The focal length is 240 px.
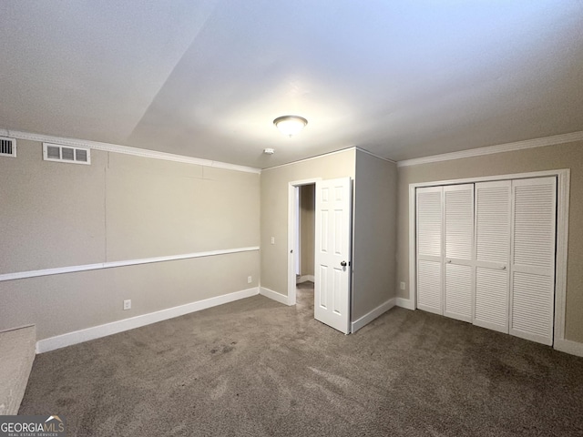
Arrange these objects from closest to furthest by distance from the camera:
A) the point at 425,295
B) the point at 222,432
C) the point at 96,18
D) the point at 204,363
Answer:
the point at 96,18
the point at 222,432
the point at 204,363
the point at 425,295

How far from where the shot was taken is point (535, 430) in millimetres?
1737

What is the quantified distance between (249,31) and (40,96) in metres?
1.81

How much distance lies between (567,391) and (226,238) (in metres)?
4.31

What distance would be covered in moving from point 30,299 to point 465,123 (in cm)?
492

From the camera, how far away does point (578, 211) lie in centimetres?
268

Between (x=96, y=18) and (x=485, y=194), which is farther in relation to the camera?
(x=485, y=194)

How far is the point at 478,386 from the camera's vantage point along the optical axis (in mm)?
2172

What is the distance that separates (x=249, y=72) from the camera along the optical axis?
5.01 feet

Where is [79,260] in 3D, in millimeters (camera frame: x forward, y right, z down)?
(2912, -2553, 511)

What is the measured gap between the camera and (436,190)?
3711 millimetres

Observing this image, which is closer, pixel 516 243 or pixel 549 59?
pixel 549 59

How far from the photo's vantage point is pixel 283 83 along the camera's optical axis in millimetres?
1651

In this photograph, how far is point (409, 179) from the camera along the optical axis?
3.97 meters

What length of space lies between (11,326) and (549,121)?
19.1 feet

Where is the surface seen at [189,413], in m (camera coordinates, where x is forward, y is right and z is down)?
(1.86, -0.78, 1.50)

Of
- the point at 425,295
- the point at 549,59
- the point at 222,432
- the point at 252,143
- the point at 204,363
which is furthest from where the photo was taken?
the point at 425,295

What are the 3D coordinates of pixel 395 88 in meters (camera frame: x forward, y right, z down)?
(1.72, 0.74, -0.92)

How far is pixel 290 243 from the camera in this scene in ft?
13.5

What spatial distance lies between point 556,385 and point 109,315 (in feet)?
15.8

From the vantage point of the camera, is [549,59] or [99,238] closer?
[549,59]

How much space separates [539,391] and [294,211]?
3347mm

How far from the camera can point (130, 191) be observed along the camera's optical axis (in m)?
3.26
